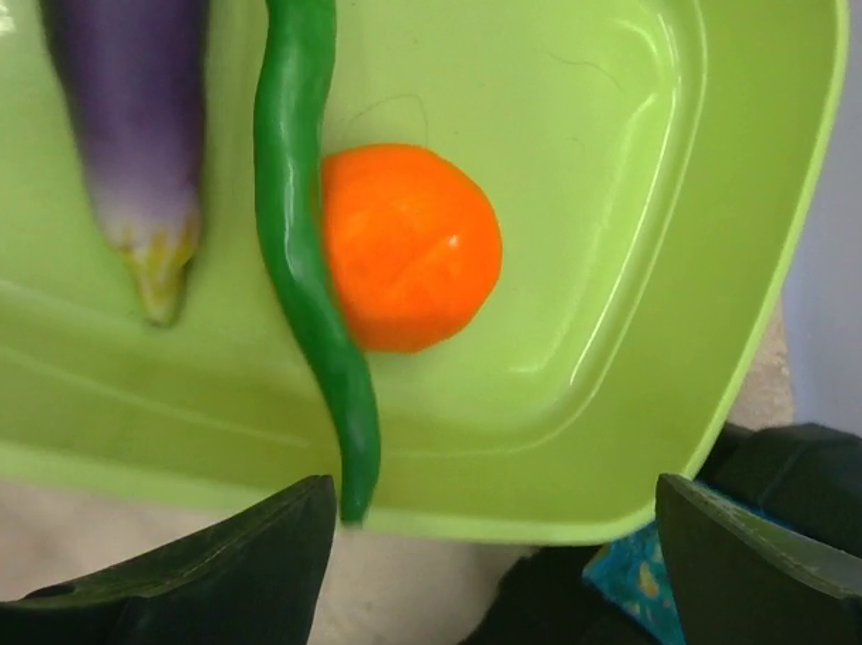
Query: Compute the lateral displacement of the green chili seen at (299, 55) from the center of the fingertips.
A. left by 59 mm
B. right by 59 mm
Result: A. left by 59 mm
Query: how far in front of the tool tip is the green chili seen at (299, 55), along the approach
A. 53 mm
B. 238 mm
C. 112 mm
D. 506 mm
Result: C. 112 mm
